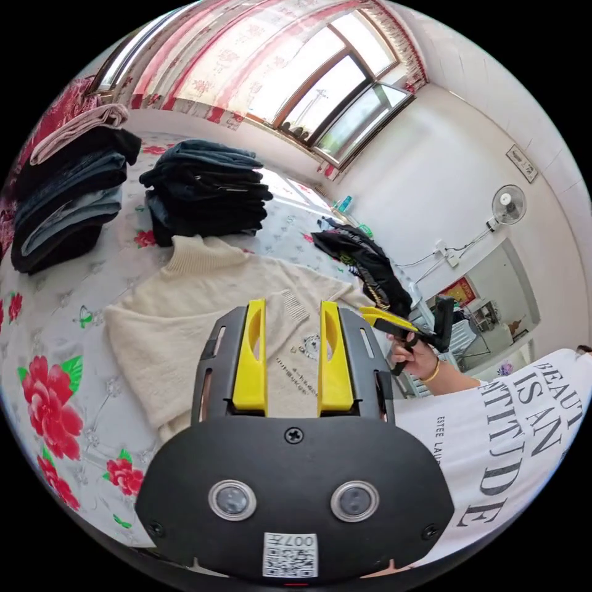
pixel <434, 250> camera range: 1.712 metres.
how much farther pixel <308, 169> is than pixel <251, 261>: 1.508 metres.
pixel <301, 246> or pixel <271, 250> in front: Pixel <271, 250>.
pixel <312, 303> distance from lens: 0.628 metres.
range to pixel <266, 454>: 0.041 metres.
